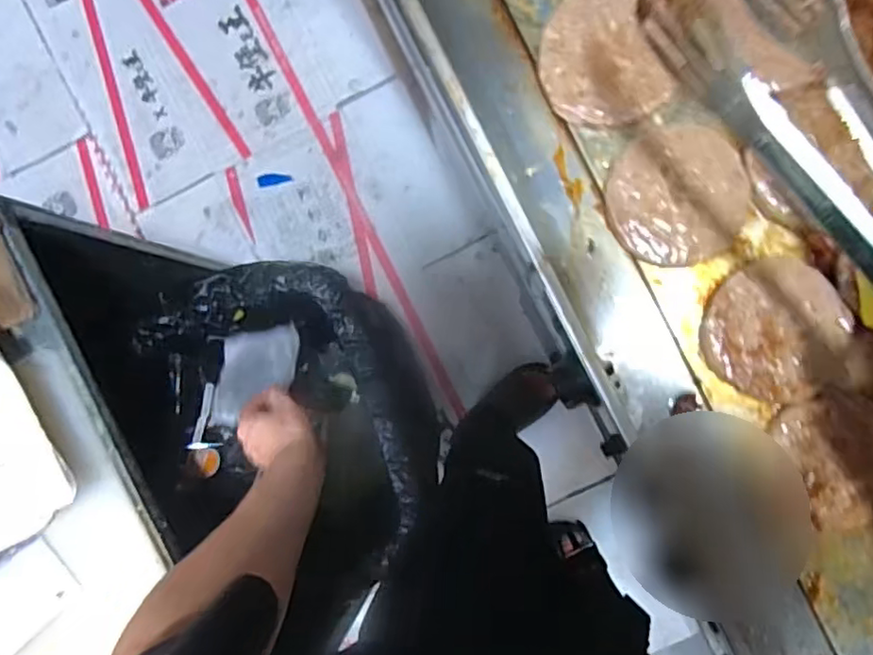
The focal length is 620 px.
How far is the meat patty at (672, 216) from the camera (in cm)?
44.9
